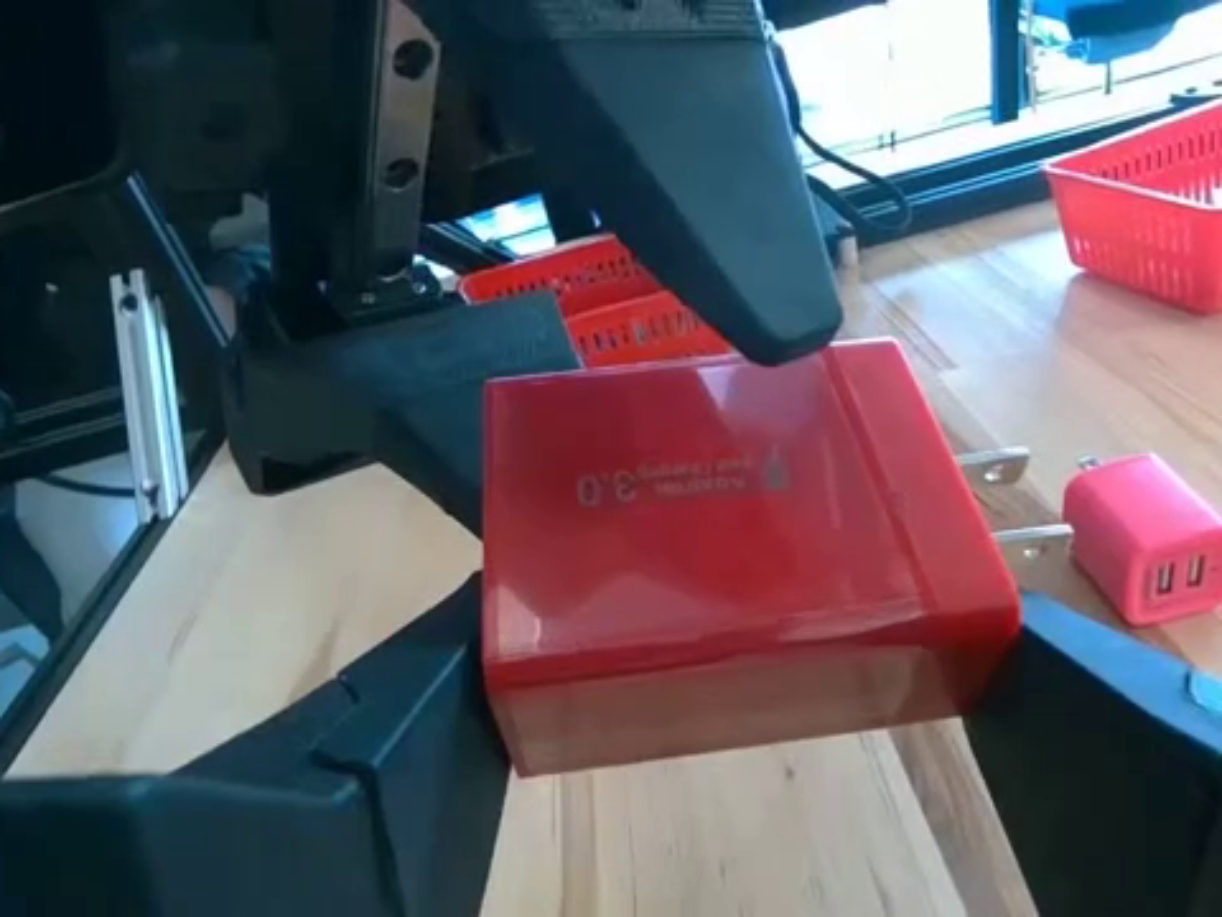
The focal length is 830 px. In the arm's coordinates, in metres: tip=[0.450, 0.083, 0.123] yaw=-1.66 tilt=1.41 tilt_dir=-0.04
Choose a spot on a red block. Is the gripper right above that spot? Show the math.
Red block: at (719, 551)
Spot straight below the gripper: (753, 597)
Gap right in the picture: about -0.001 m
Gap up in the picture: about -0.013 m (measured in the arm's xy plane; from this camera angle, the point appears above the landing spot)
Picture right, in the arm's axes = (cos(yaw), sin(yaw)) = (cos(-1.66), sin(-1.66)) = (-0.089, -0.996)
Picture up, in the arm's axes = (-sin(yaw), cos(yaw)) = (0.996, -0.089)
Move = gap right * picture right + gap up * picture up = -0.001 * (-0.089, -0.996) + (-0.013) * (0.996, -0.089) = (-0.013, 0.002) m
Goal = tip + move = (0.450, 0.083) + (-0.013, 0.002) = (0.437, 0.085) m
Length of the move = sqrt((-0.013)^2 + 0.002^2) = 0.013 m
Lined up (within 0.02 m)? 0.013 < 0.02, so yes
